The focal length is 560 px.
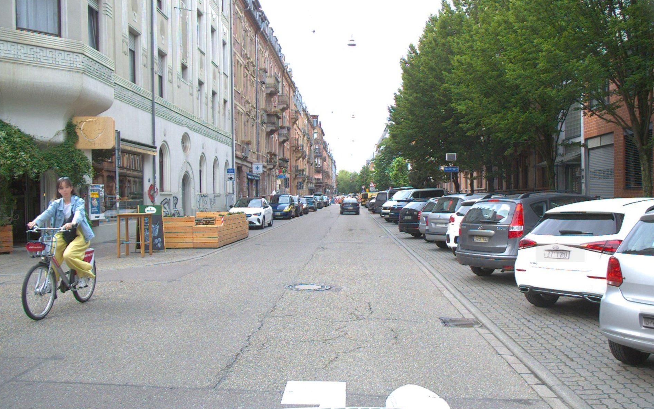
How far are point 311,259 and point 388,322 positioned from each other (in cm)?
691

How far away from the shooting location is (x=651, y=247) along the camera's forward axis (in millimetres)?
4979

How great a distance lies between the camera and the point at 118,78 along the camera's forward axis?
19153 millimetres

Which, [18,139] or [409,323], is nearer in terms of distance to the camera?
[409,323]

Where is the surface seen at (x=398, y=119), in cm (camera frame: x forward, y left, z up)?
(4196, -542, 609)

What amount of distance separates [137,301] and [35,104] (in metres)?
9.15

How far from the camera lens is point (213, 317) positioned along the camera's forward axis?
708cm

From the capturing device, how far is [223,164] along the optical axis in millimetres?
35142

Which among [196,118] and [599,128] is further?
[196,118]

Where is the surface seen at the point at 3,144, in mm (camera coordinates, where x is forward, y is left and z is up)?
(13875, 8062, 1418)

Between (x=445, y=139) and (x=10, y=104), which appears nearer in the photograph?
(x=10, y=104)

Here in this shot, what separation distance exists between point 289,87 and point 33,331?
226 feet

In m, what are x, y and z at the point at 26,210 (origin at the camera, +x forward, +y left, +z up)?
(16.66, 8.97, -0.16)

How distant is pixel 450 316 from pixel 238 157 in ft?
107

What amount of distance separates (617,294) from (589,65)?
38.2ft

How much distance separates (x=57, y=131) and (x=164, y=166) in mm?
9311

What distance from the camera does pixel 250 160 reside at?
144 ft

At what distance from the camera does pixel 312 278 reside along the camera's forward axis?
10.6 m

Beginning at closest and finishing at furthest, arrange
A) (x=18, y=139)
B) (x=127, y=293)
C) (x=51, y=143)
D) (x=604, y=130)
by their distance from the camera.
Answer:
(x=127, y=293) → (x=18, y=139) → (x=51, y=143) → (x=604, y=130)

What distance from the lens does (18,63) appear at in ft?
46.1

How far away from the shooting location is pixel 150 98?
22288mm

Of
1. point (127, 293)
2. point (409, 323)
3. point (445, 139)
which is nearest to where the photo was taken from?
point (409, 323)

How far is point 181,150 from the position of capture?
26317mm
